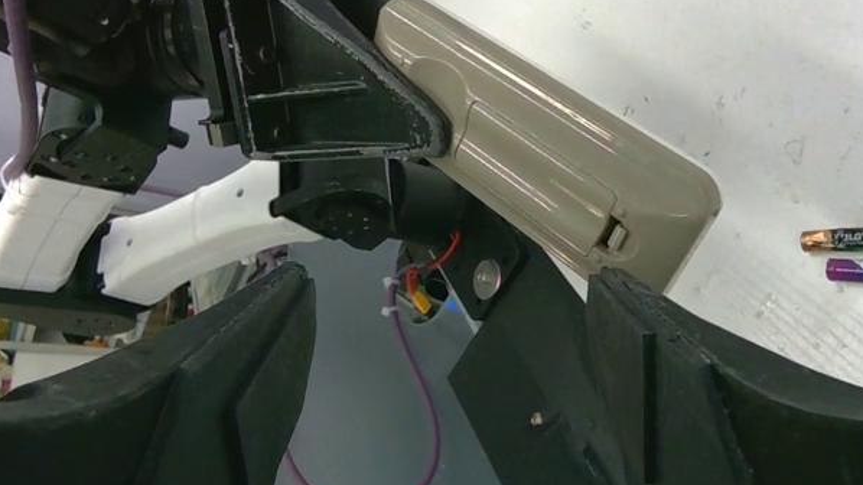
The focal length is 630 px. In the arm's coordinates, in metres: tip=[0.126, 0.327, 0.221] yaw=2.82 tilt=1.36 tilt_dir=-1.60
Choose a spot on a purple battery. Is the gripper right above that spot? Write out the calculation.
Purple battery: at (843, 270)
Spot straight below the gripper: (847, 338)
Gap right in the image ≈ 0.008 m
Gap up in the image ≈ 0.028 m
Image right, in the arm's axes = (cos(yaw), sin(yaw)) = (cos(2.82), sin(2.82)) = (-0.949, 0.316)
Image up, in the arm's axes = (-sin(yaw), cos(yaw)) = (-0.316, -0.949)
Move = gap right · image right + gap up · image up = 0.008 · (-0.949, 0.316) + 0.028 · (-0.316, -0.949) = (-0.016, -0.024) m
New position = tip + move = (0.126, 0.327) + (-0.016, -0.024) = (0.110, 0.303) m
Distance to move = √((-0.016)² + (-0.024)²) = 0.029 m
Lined up (within 0.02 m)? 0.029 ≥ 0.02, so no
